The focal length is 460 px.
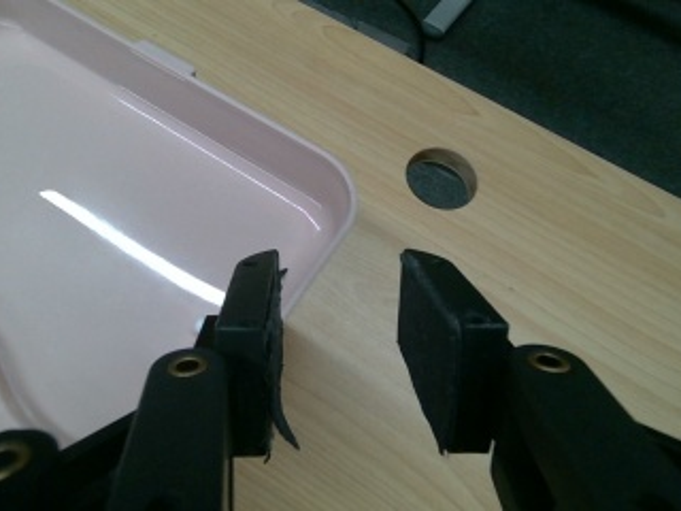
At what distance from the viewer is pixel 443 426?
0.08m

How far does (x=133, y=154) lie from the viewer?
295 millimetres

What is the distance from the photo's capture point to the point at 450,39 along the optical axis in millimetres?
1280

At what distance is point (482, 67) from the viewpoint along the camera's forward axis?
1.26 metres

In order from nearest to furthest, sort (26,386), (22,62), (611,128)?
1. (26,386)
2. (22,62)
3. (611,128)

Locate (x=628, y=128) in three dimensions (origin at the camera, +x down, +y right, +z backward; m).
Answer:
(-0.321, 0.727, -1.226)

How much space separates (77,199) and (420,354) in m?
0.26

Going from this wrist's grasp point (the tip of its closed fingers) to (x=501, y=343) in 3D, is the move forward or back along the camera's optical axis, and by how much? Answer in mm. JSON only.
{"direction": "back", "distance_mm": 39}

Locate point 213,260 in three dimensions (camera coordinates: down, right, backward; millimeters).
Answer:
(3, -76, -273)

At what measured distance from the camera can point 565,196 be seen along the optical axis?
0.33m

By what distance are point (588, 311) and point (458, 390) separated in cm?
25.7

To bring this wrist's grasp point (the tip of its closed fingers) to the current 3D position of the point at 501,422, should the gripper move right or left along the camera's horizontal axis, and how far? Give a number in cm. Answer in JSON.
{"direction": "right", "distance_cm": 2.5}

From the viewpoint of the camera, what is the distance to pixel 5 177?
275mm

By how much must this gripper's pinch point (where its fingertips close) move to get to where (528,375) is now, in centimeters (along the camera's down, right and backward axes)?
(1.1, 2.7, 4.5)

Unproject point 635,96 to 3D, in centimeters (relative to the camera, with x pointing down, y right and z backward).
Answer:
(-41.8, 77.3, -127.6)

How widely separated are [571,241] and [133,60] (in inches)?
12.20

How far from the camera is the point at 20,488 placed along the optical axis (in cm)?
4.8

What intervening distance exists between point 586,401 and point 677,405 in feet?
0.91

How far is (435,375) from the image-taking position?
0.08 meters

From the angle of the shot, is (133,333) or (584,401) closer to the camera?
(584,401)

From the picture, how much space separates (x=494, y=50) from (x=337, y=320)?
1.25m

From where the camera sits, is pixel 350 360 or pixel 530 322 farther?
pixel 530 322

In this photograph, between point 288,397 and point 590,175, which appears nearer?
point 288,397

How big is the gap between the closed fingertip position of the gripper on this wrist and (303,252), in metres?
0.17

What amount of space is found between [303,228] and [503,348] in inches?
8.84

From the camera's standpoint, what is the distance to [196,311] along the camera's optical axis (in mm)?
258

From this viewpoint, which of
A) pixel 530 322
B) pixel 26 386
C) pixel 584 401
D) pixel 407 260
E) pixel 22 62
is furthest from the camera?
pixel 22 62
